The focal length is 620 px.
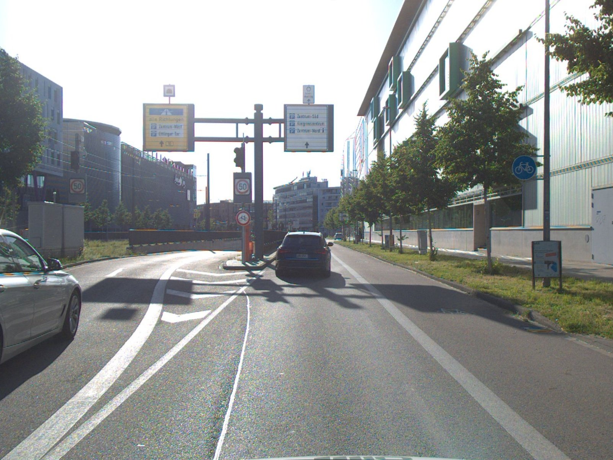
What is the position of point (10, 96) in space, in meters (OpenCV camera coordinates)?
(-10.19, -4.39, 21.67)

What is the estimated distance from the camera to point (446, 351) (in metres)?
8.03

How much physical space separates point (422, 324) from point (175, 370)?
16.3 ft

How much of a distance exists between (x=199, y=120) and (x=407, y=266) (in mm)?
13272

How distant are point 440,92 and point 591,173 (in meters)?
25.6

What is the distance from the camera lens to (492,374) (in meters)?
6.88

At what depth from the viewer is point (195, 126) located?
105 ft

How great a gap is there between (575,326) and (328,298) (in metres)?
5.46

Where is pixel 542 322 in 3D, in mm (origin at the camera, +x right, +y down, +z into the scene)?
(4247, 1583, 10970)

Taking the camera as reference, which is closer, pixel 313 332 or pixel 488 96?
pixel 313 332

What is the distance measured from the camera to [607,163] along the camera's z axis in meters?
22.5

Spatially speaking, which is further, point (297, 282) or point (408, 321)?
point (297, 282)

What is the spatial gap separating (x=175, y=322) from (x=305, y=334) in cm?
230

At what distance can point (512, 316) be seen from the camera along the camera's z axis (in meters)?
11.6

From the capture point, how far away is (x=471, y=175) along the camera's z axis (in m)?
20.9

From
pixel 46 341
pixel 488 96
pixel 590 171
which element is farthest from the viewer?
pixel 590 171

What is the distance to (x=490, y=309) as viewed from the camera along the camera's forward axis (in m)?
12.5

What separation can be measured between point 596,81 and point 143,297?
9.67 metres

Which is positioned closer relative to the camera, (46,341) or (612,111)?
(46,341)

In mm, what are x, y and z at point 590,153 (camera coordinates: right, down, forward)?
(11121, -2863, 23748)

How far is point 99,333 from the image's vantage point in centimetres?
901

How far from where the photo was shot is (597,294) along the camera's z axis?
13.2 meters

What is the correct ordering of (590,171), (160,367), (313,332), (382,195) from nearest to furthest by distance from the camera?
(160,367)
(313,332)
(590,171)
(382,195)
